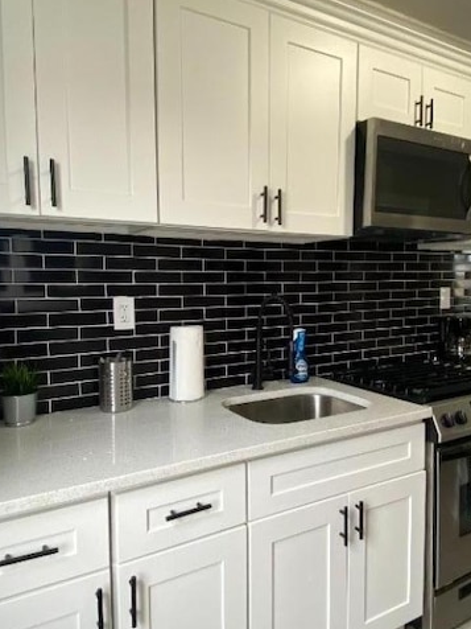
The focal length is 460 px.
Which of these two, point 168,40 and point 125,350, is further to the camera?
point 125,350

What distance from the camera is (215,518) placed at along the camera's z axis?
4.27 feet

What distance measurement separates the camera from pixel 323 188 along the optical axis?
1.83 meters

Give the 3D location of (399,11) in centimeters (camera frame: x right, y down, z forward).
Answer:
(80, -148, 226)

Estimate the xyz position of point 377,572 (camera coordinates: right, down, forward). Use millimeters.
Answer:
(508, 920, 1644)

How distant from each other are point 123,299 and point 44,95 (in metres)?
0.73

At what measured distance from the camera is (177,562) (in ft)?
4.09

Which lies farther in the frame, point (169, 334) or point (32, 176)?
point (169, 334)

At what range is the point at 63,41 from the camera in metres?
1.32

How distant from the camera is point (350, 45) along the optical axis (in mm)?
1843

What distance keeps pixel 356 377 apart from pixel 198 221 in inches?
42.5

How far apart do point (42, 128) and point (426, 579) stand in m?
2.05

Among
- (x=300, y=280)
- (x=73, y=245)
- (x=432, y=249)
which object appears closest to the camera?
(x=73, y=245)

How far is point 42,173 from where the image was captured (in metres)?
1.31

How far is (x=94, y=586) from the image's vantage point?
3.76 feet

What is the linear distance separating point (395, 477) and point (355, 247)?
3.87 feet

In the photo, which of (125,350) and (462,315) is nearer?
(125,350)

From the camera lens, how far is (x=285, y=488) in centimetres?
142

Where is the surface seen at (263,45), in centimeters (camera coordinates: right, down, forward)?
(10, -95, 165)

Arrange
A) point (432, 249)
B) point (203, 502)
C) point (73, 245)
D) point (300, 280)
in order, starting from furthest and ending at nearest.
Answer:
1. point (432, 249)
2. point (300, 280)
3. point (73, 245)
4. point (203, 502)

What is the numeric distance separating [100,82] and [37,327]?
0.82 m

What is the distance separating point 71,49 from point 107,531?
4.31 feet

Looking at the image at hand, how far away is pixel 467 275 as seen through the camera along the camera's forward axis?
284 centimetres
